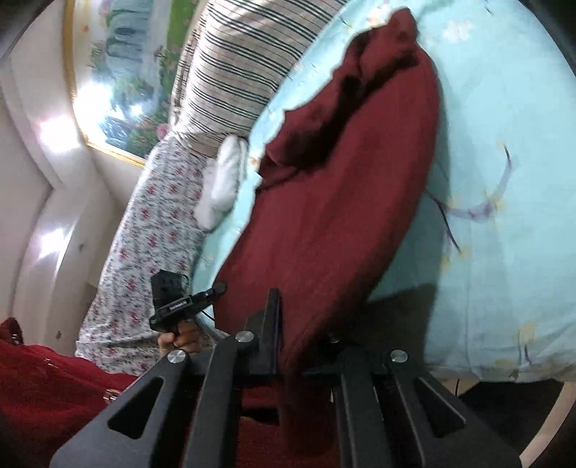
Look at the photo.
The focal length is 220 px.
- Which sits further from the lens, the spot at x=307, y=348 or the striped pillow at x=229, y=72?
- the striped pillow at x=229, y=72
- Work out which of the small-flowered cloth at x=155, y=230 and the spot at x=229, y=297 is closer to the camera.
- the spot at x=229, y=297
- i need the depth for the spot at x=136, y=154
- 54.1 in
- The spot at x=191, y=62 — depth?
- 24.7 in
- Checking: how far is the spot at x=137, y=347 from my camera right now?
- 21.4 in
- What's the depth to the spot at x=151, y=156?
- 35.0 in
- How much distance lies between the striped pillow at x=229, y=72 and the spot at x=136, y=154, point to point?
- 51.2 in
